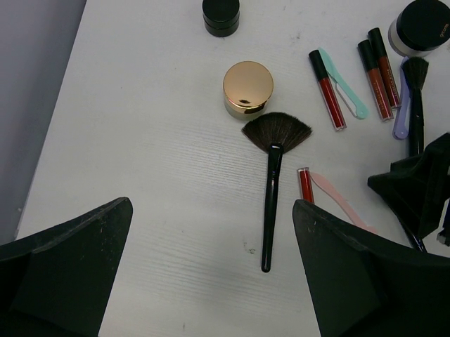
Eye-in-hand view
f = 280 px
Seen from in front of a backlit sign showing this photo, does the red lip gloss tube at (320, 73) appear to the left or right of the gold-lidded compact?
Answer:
Right.
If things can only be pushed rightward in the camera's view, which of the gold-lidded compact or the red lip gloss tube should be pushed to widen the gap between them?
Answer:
The red lip gloss tube.
